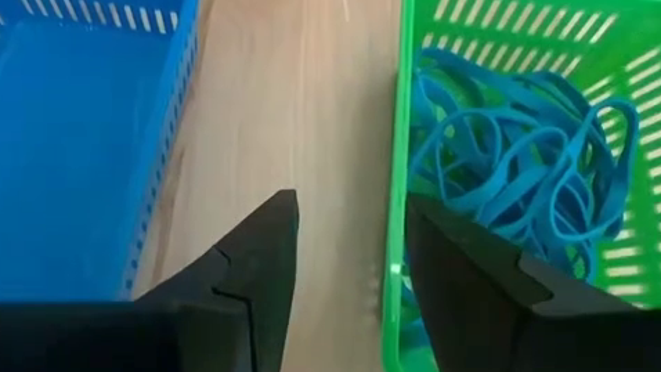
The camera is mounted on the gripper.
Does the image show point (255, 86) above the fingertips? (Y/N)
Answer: Y
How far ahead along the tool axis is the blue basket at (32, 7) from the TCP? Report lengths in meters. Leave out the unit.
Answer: 0.118
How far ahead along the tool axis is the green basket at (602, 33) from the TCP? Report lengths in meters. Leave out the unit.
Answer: 0.100
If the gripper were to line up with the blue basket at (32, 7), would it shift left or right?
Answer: left
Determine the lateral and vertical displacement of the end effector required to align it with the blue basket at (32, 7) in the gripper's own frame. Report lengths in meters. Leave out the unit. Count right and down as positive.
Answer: (-0.141, -0.037)
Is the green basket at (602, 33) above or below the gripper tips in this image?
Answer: above
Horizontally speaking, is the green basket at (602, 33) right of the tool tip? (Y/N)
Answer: Y
